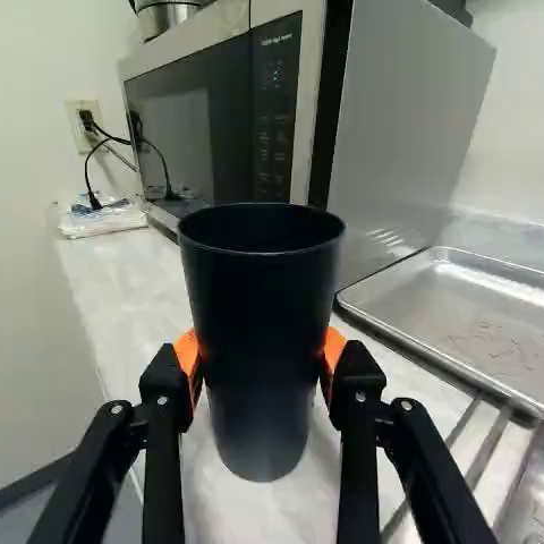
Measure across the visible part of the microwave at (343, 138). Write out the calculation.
Real size ≈ 60.7 cm
Endpoints: (132, 138), (469, 138)
Size in pixels = 469 - 132 = 337 px
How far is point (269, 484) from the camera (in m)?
0.183
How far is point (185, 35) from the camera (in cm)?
31.6
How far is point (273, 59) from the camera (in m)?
0.228
